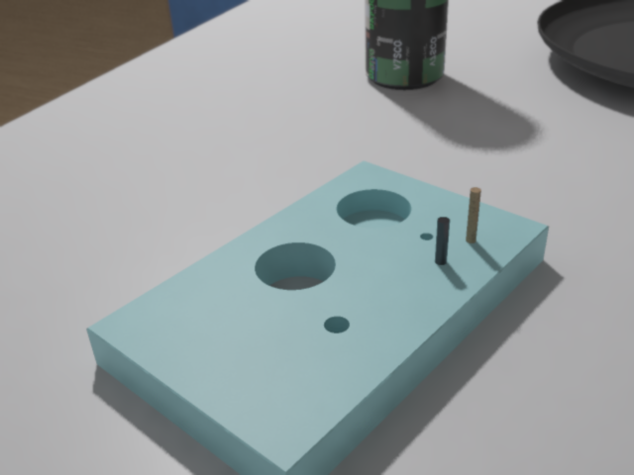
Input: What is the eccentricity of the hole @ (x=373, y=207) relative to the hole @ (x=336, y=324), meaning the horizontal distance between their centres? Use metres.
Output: 0.078
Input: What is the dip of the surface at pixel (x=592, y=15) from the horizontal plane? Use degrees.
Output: 27
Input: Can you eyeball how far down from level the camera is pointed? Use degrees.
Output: 34
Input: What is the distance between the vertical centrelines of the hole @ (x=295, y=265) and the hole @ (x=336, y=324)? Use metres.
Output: 0.039
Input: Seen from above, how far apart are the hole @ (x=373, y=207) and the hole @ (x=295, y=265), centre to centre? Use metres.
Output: 0.052
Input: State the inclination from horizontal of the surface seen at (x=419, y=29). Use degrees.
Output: 90
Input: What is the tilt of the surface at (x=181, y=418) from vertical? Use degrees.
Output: 0
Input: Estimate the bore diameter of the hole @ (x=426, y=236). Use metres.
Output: 0.006
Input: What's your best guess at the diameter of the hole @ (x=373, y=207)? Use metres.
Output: 0.033
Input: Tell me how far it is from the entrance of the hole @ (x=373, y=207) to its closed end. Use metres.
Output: 0.011
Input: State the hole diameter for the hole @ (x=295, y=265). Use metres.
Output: 0.032
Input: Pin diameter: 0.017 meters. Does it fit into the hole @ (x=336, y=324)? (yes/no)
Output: No.
